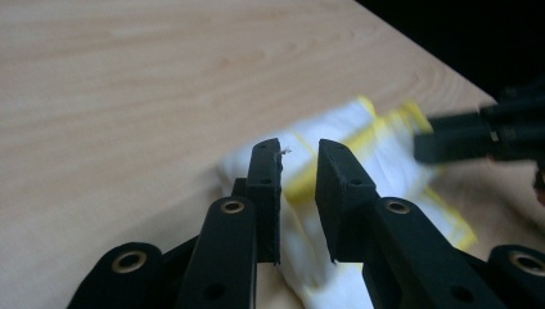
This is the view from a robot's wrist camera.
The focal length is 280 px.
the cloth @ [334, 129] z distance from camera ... 18 cm
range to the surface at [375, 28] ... 41 cm
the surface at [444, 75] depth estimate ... 37 cm
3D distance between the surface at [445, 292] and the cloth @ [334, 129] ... 14 cm
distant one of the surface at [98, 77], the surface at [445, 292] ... the surface at [98, 77]
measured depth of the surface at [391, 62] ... 35 cm
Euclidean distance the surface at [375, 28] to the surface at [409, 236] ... 42 cm
